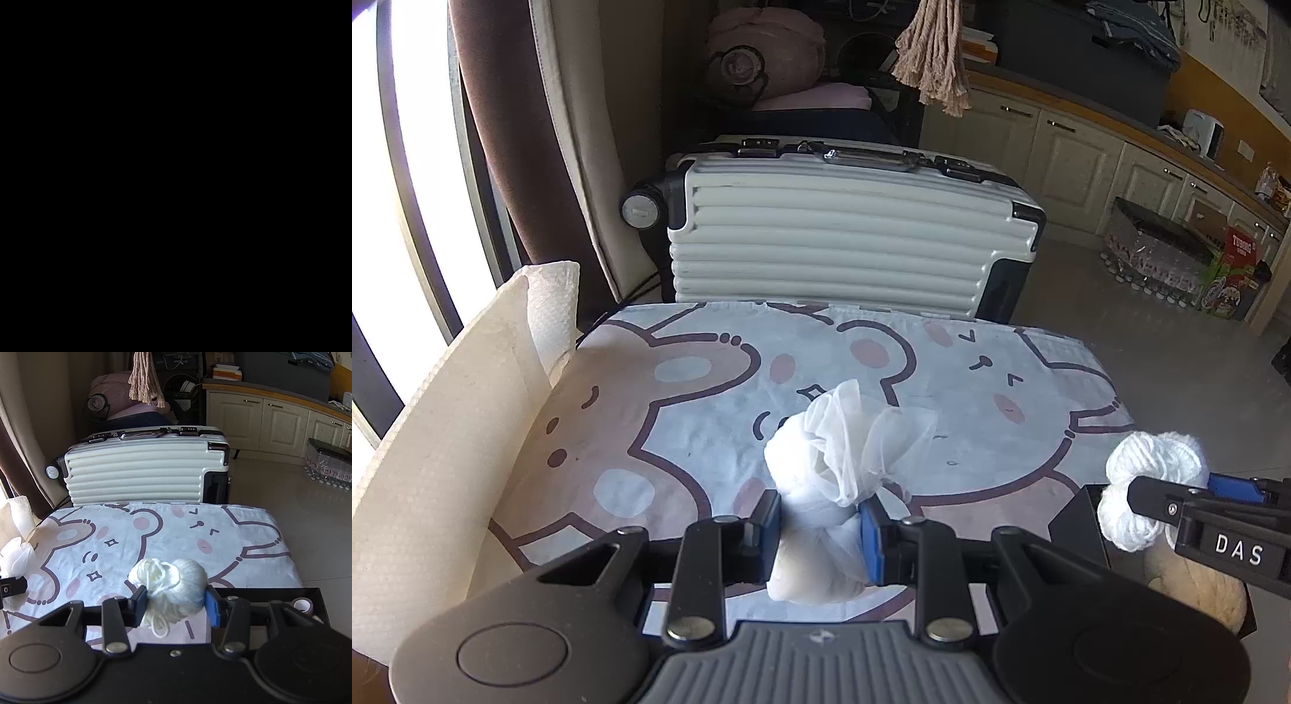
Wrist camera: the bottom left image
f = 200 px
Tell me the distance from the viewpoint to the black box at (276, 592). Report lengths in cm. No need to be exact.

Its depth is about 29cm.

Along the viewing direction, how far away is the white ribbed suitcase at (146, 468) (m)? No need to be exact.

Maybe 0.52m.

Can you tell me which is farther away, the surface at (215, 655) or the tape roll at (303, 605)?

The tape roll at (303, 605) is the farther one.

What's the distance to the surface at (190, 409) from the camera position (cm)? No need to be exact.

Close to 105cm.

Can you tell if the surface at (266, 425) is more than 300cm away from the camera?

no

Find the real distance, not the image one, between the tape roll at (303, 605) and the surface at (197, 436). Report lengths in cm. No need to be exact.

I get 47cm.

